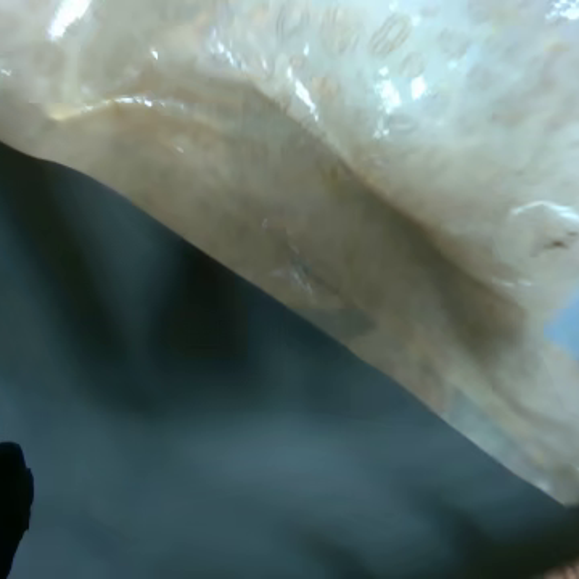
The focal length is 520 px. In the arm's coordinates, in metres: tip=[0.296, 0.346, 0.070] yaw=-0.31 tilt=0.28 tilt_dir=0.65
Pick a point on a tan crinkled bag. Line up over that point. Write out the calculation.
Tan crinkled bag: at (438, 161)
Spot straight below the gripper: (257, 381)
Offset right in the image ≈ 0.042 m
Offset up in the image ≈ 0.056 m
Image right, in the arm's axes = (cos(yaw), sin(yaw)) = (cos(-0.31), sin(-0.31)) = (0.952, -0.305)
Image up, in the arm's axes = (-sin(yaw), cos(yaw)) = (0.305, 0.952)
Move = offset right × image right + offset up × image up = 0.042 × (0.952, -0.305) + 0.056 × (0.305, 0.952) = (0.057, 0.041) m
Target = tip + move = (0.296, 0.346) + (0.057, 0.041) = (0.353, 0.387) m
Distance to move = √(0.057² + 0.041²) = 0.070 m
Lined up before the move (within 0.02 m)? 0.070 ≥ 0.02, so no
